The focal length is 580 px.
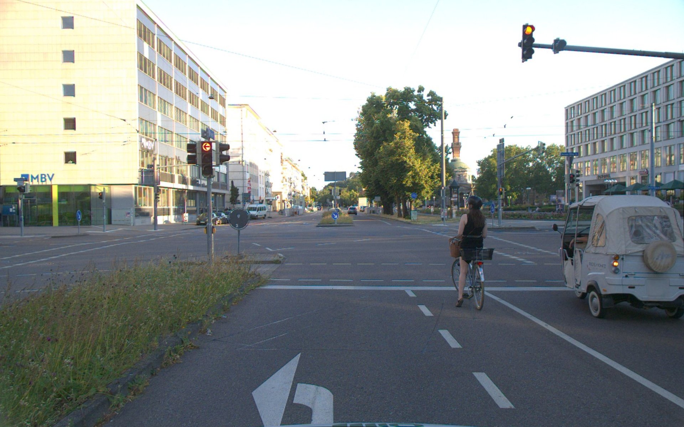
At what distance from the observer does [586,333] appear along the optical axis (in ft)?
23.9

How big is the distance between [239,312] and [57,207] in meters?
53.3

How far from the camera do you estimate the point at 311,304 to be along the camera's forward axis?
9.47 meters

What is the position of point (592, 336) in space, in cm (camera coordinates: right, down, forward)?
(306, 150, 716)

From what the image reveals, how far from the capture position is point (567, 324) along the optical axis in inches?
311

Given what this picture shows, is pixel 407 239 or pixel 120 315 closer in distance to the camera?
pixel 120 315

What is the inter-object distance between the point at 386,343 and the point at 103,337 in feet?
10.3

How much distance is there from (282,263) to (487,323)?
31.5 ft

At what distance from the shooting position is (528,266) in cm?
1607

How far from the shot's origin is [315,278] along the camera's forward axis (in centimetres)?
1318

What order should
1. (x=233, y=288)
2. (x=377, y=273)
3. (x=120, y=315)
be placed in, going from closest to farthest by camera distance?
(x=120, y=315) → (x=233, y=288) → (x=377, y=273)

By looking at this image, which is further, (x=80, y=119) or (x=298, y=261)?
(x=80, y=119)

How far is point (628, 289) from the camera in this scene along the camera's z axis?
26.3 feet

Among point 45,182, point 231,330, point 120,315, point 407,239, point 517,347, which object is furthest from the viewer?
point 45,182

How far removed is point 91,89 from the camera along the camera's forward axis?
59.3 meters

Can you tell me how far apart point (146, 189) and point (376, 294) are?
193 ft

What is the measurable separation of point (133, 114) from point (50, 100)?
8.63 meters

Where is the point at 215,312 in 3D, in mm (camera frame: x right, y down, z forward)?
(-1755, 1309, 7658)

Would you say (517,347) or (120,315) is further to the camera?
(517,347)

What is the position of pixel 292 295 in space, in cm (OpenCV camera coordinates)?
(-98, 145, 1018)

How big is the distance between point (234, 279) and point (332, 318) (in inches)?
88.9

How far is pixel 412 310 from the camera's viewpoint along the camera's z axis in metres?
8.96

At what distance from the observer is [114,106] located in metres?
59.4
